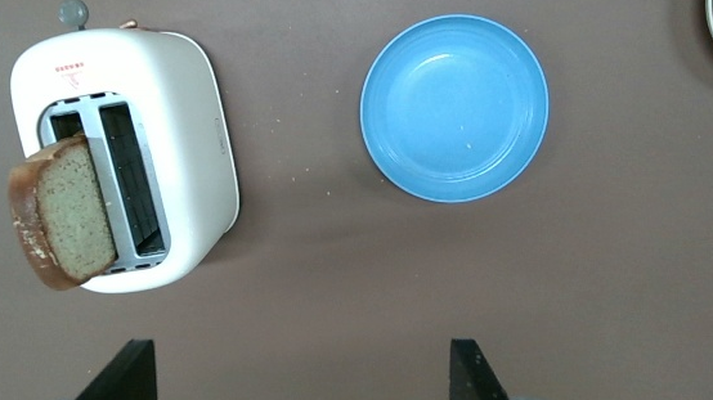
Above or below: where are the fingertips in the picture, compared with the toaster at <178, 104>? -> below
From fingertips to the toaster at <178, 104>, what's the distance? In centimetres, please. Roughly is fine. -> 30
